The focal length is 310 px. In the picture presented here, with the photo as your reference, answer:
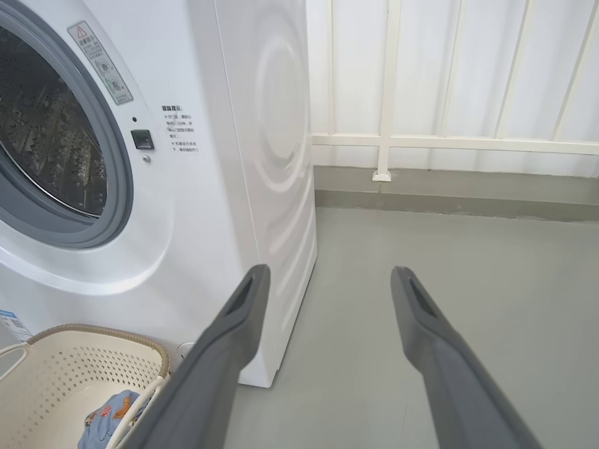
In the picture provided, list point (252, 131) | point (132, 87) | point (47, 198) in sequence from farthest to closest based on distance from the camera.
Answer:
point (47, 198)
point (252, 131)
point (132, 87)

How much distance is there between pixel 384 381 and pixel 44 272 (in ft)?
1.980

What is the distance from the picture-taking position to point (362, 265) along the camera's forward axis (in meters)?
0.805

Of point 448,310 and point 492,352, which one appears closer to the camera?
point 492,352

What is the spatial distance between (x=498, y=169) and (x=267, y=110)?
1060mm

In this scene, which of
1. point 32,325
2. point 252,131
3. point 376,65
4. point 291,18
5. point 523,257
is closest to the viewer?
point 252,131

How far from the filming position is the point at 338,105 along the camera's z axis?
103.7cm

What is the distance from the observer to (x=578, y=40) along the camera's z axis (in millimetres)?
796

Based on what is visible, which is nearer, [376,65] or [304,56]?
[304,56]

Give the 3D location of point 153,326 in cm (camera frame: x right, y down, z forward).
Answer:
(-23.3, 16.4, 50.3)

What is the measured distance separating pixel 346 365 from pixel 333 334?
76mm

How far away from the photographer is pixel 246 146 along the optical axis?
1.213 ft

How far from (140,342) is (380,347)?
427mm

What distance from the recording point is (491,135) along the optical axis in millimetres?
982

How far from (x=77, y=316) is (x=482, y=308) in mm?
789

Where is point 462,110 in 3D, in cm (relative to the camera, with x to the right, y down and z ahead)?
(54.3, -37.9, 96.7)

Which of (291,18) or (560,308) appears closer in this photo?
(291,18)

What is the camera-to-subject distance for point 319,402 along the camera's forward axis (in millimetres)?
505

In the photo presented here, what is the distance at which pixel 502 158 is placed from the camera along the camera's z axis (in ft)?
3.551

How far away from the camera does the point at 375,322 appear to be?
2.093ft

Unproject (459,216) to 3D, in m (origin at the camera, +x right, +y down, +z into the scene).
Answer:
(0.529, -0.025, 0.967)

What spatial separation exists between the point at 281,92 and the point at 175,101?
20.4cm

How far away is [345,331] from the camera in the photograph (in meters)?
0.627
